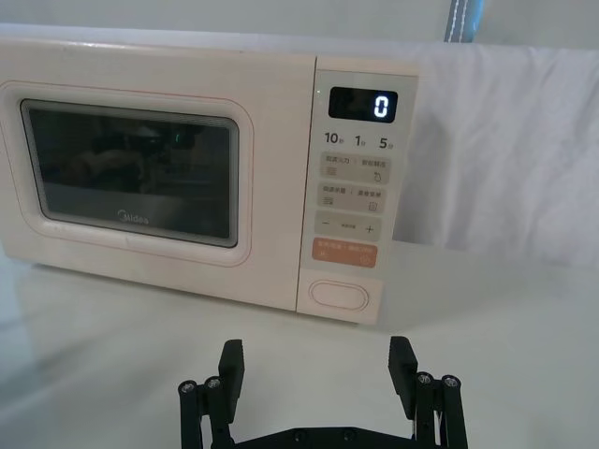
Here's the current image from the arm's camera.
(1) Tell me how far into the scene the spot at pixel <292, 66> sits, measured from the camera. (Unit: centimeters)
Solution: around 29.0 cm
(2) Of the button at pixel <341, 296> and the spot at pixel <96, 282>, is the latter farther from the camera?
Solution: yep
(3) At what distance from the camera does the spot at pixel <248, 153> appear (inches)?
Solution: around 12.8 in
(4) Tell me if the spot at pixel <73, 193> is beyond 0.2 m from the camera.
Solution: yep
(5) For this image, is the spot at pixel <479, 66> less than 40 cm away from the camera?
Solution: nope
